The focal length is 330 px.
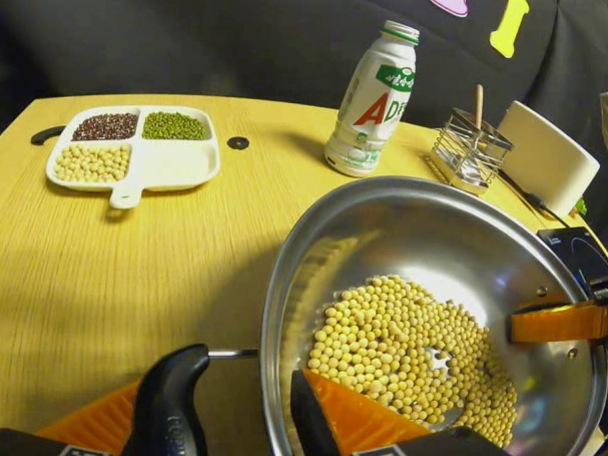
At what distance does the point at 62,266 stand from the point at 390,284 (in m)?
0.232

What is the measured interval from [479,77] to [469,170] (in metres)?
0.540

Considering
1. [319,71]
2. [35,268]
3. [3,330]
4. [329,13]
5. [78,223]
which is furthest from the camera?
[319,71]

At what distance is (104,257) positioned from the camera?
0.179m

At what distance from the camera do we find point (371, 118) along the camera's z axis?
0.997 feet

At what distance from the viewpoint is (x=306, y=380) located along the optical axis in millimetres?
120

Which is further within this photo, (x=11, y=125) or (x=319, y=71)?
(x=319, y=71)

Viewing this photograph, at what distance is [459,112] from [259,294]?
1.397 feet

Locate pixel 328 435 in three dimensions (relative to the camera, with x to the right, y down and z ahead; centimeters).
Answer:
(1.2, 7.3, 8.1)

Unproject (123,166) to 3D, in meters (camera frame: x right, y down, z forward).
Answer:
(-0.145, -0.059, 0.228)

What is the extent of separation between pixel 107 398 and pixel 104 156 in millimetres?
226

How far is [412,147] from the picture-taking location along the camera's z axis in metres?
0.494

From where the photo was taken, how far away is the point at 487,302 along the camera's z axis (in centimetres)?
25.2

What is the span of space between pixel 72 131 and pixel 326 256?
27.5 cm

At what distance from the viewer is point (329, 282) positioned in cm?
20.7

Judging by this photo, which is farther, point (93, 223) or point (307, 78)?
point (307, 78)

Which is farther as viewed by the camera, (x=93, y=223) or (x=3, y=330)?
(x=93, y=223)

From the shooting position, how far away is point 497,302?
0.249 m

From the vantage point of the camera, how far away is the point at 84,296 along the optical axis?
0.502 ft

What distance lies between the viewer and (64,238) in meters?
0.176

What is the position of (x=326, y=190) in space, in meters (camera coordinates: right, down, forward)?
(0.023, -0.042, 0.317)

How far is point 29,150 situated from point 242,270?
264mm

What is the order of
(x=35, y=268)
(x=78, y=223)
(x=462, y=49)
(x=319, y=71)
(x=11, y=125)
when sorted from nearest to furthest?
1. (x=35, y=268)
2. (x=78, y=223)
3. (x=11, y=125)
4. (x=319, y=71)
5. (x=462, y=49)
